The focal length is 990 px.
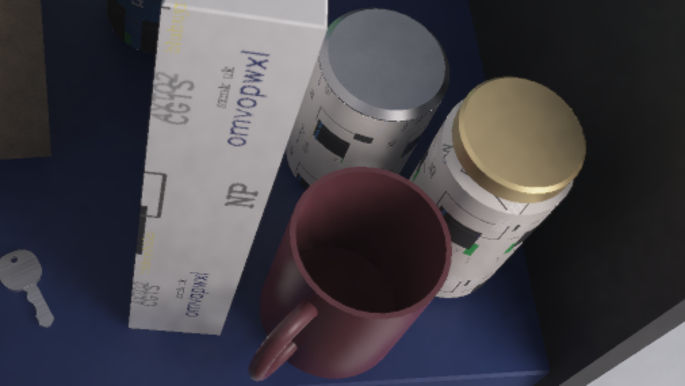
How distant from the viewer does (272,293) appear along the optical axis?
53.5cm

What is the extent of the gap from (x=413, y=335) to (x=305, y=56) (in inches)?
11.78

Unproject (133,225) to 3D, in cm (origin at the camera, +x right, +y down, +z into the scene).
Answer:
(-12.3, 1.9, 57.9)

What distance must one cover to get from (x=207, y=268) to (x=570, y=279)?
0.720 feet

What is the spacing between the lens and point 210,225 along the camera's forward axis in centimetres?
43.4

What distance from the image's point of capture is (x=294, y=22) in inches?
12.15

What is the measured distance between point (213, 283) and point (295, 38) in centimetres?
20.7

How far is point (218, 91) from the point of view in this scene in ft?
1.120

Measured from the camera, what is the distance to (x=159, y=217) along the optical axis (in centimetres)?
42.7

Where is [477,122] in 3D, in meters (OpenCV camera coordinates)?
(0.067, -0.035, 0.494)

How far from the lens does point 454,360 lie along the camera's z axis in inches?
23.06

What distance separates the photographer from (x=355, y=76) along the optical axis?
52.8 cm

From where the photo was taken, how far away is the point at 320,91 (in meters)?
0.539
